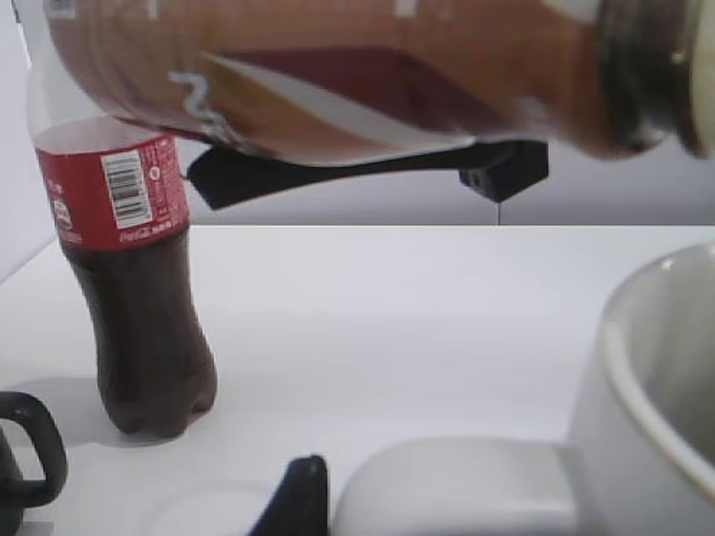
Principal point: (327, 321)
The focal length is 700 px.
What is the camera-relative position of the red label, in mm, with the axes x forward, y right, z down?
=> (306, -92, -52)
